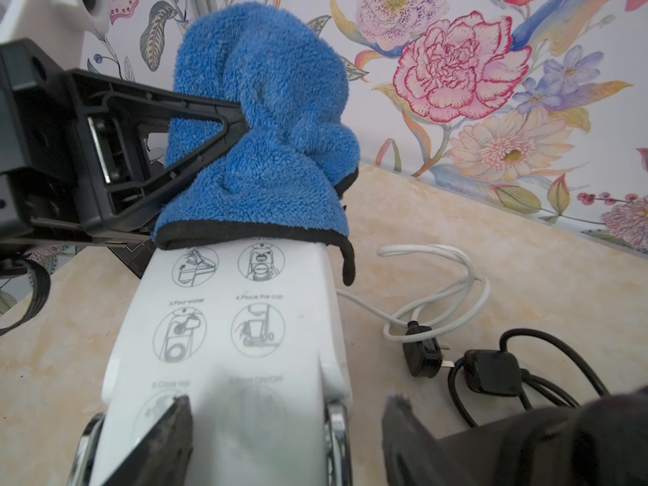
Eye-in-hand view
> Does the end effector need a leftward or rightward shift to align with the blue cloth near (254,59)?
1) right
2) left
2) left
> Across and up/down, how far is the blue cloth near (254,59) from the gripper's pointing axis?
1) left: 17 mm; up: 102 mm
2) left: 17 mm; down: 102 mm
1) left: 17 mm; up: 102 mm
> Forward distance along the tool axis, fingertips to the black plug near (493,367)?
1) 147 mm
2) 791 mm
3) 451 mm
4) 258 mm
1) 147 mm
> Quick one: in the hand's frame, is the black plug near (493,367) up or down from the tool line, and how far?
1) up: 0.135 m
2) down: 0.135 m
2) down: 0.135 m
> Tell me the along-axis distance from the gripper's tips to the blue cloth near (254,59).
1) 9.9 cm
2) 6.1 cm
1) 9.9 cm
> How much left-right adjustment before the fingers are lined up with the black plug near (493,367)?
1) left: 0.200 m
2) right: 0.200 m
2) right: 0.200 m
